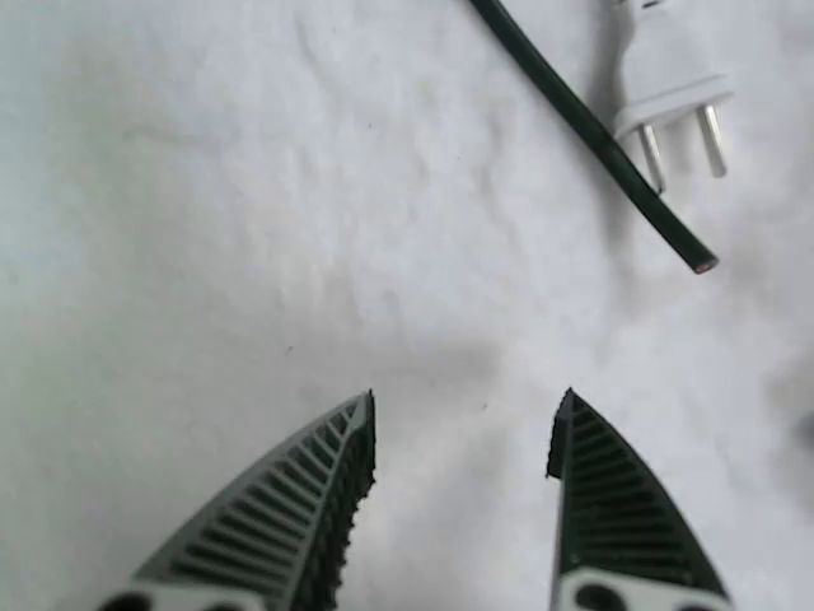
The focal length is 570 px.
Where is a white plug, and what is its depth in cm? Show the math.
Pixel: (665, 79)
Edges: (620, 95), (727, 98)
Size in the image = sqrt((727 - 620)^2 + (98 - 95)^2) = 107 px
Real size ≈ 2.2 cm
Distance = focal length * real size / size in the image = 570 * 2.2 / 107 = 11.7 cm
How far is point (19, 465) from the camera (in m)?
0.171
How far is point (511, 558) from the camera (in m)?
0.147
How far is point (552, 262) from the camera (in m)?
0.136
